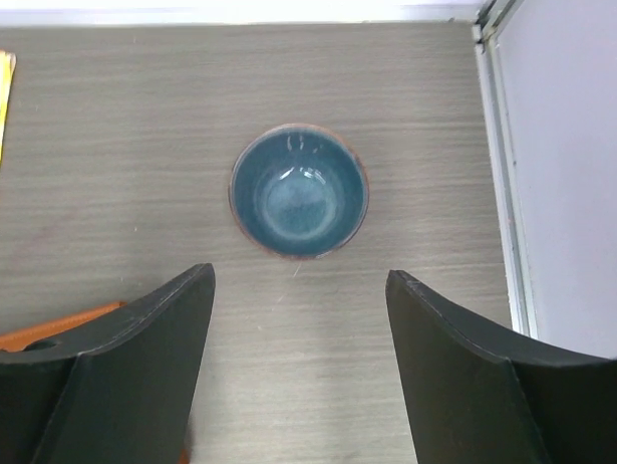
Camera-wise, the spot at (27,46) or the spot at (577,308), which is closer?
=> the spot at (577,308)
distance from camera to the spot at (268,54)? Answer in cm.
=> 49.5 centimetres
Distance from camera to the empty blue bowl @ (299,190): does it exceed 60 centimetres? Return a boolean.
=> false
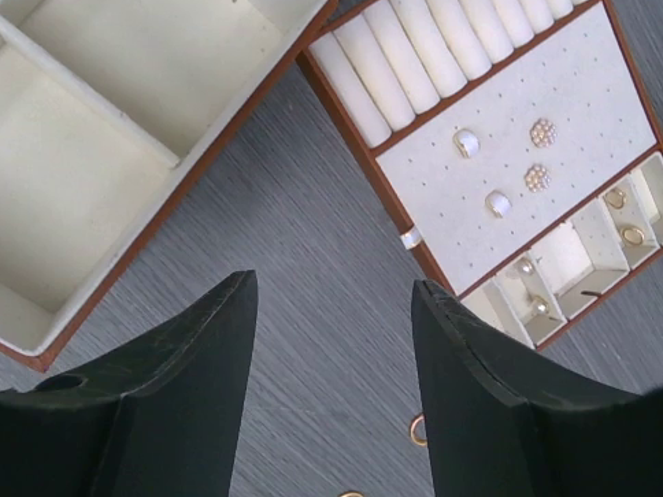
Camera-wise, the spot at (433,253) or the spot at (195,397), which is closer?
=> the spot at (195,397)
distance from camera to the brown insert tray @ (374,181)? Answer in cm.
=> 26.9 centimetres
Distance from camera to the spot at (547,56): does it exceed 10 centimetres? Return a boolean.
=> true
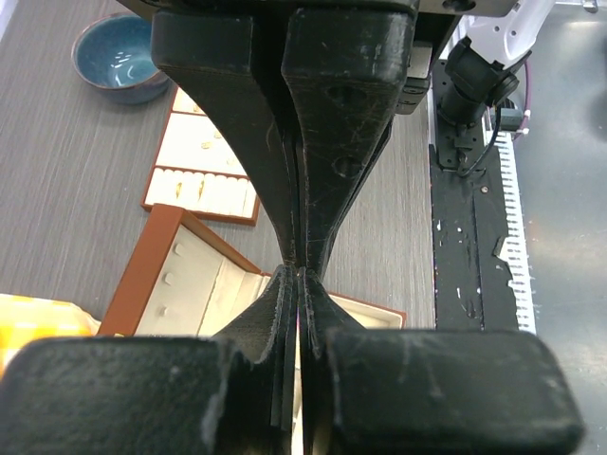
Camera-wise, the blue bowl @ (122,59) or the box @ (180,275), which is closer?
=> the box
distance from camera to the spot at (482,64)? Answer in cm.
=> 44.5 centimetres
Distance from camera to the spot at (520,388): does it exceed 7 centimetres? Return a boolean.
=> false
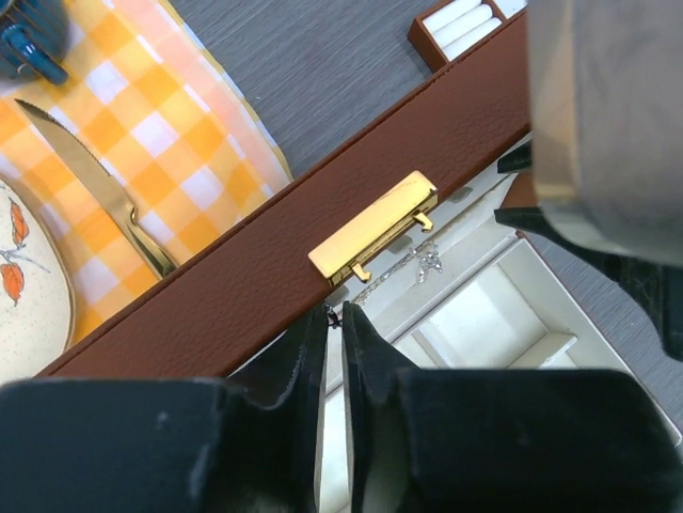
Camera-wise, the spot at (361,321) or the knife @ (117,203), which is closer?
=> the spot at (361,321)
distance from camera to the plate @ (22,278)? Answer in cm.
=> 28.3 centimetres
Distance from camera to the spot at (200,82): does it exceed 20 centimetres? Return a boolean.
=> true
